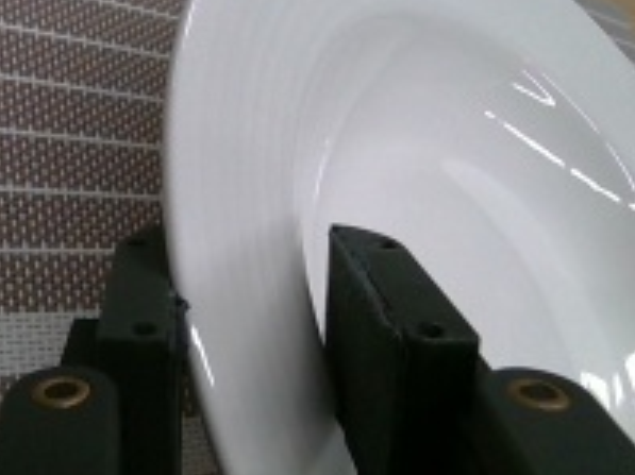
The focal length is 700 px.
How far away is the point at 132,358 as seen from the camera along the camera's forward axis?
0.072 m

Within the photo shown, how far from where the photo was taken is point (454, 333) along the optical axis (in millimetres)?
78

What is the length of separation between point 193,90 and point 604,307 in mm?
163

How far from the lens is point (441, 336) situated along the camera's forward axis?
77 mm

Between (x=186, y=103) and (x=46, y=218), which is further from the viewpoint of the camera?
(x=46, y=218)

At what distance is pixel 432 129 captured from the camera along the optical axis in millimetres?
187

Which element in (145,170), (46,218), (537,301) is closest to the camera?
(46,218)

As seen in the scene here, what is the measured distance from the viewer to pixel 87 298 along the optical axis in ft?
0.424

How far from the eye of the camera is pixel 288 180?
10.2cm

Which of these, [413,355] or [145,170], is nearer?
[413,355]

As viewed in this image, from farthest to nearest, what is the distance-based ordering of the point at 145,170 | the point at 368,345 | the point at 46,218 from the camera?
the point at 145,170 → the point at 46,218 → the point at 368,345

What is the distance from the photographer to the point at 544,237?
20.9 cm

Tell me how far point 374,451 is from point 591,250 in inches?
5.89

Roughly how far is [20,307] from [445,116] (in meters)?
0.119

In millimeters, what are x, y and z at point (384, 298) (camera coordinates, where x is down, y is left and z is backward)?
(7, -7, -84)

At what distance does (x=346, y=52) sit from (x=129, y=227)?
57 mm

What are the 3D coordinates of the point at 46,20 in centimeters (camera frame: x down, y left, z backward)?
(-4.8, 6.0, -14.6)

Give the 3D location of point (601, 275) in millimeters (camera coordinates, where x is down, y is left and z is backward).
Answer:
(11, -79, -214)

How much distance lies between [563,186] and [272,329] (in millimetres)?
143

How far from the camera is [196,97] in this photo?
0.089m

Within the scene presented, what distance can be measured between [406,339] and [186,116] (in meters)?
0.039

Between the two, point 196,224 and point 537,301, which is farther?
point 537,301

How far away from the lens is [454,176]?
194mm
